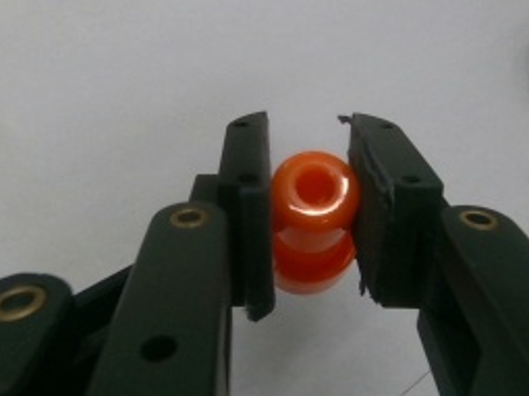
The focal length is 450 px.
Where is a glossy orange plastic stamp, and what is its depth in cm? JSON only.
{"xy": [316, 191], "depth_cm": 10.6}
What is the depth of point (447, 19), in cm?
20.6
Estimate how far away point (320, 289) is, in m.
0.112
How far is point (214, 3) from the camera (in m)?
0.203
